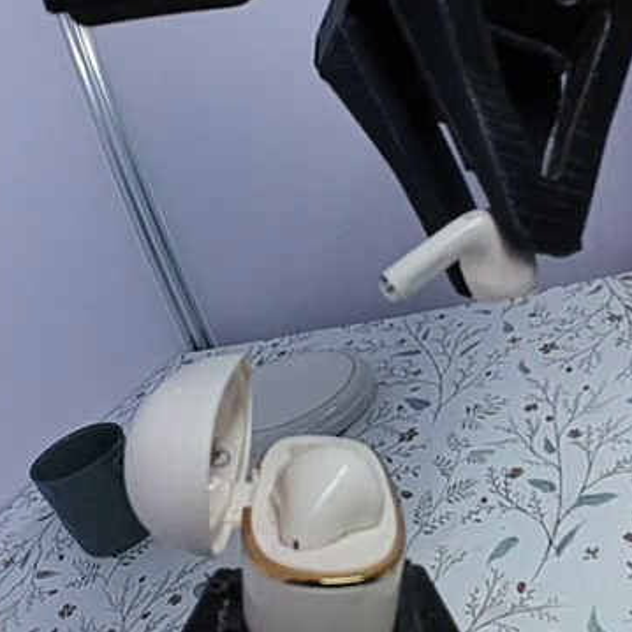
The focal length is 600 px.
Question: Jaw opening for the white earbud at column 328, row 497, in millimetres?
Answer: roughly 14 mm

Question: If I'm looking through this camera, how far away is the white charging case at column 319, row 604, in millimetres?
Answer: roughly 65 mm

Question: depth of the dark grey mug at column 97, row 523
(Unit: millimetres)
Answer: roughly 441 mm

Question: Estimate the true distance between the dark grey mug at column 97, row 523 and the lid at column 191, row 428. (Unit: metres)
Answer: roughly 0.439 m

